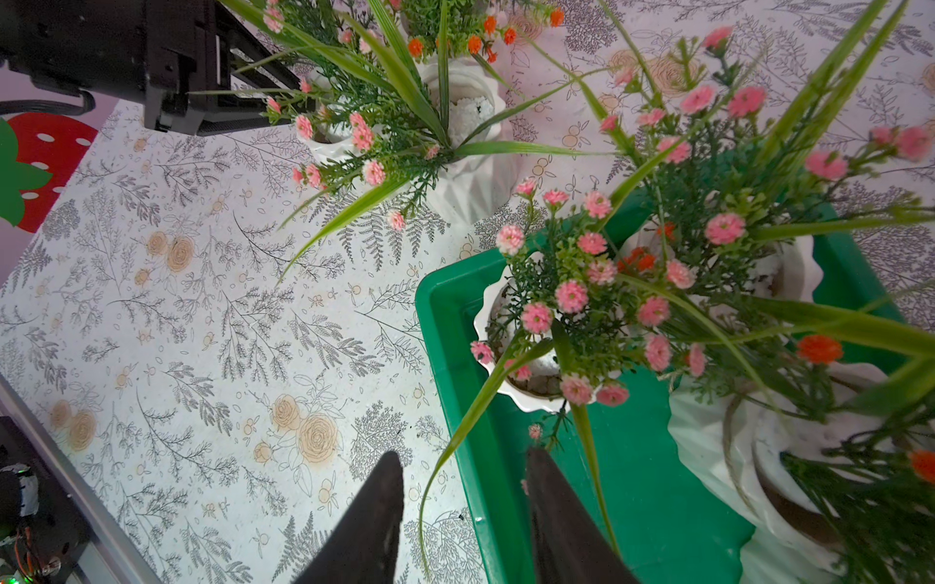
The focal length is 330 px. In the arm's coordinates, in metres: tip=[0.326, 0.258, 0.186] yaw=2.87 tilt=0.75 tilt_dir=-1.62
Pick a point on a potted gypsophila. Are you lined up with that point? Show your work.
Potted gypsophila: pixel (426, 153)
Spot straight below the gripper: (509, 416)
Offset right in the picture ≈ -0.036 m
Offset up in the picture ≈ 0.150 m
Picture right, in the arm's axes = (cos(yaw), sin(yaw)) = (cos(2.87), sin(2.87)) = (-0.963, 0.268)
Picture up, in the arm's axes = (-sin(yaw), cos(yaw)) = (-0.268, -0.963)
Move = offset right × picture right + offset up × picture up = -0.036 × (-0.963, 0.268) + 0.150 × (-0.268, -0.963) = (-0.006, -0.154) m
Target = tip + move = (0.326, 0.258) + (-0.006, -0.154) = (0.320, 0.104) m
Distance to move = √((-0.006)² + (-0.154)²) = 0.154 m
Lined up (within 0.02 m)? 0.154 ≥ 0.02, so no
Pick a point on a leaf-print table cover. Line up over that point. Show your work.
Leaf-print table cover: pixel (222, 394)
Spot straight below the gripper: (509, 416)
Offset right in the picture ≈ -0.282 m
Offset up in the picture ≈ 0.012 m
Picture right, in the arm's axes = (cos(yaw), sin(yaw)) = (cos(2.87), sin(2.87)) = (-0.963, 0.268)
Picture up, in the arm's axes = (-sin(yaw), cos(yaw)) = (-0.268, -0.963)
Move = offset right × picture right + offset up × picture up = -0.282 × (-0.963, 0.268) + 0.012 × (-0.268, -0.963) = (0.268, -0.087) m
Target = tip + move = (0.326, 0.258) + (0.268, -0.087) = (0.594, 0.171) m
Distance to move = √(0.268² + (-0.087)²) = 0.282 m
Lined up before moving (within 0.02 m)? 0.282 ≥ 0.02, so no
